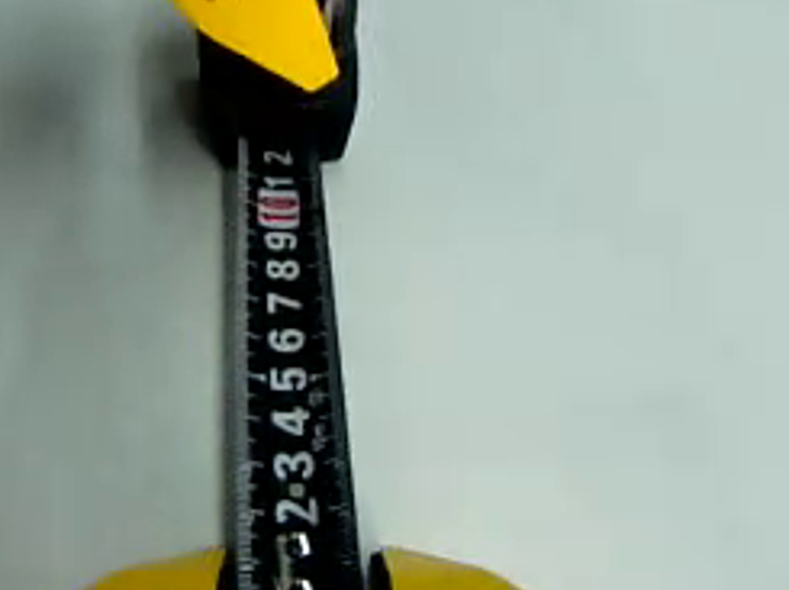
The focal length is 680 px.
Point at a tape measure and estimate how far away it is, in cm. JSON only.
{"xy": [297, 562], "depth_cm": 11.2}
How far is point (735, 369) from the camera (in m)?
0.156
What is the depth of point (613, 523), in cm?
13.2
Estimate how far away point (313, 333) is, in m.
0.150
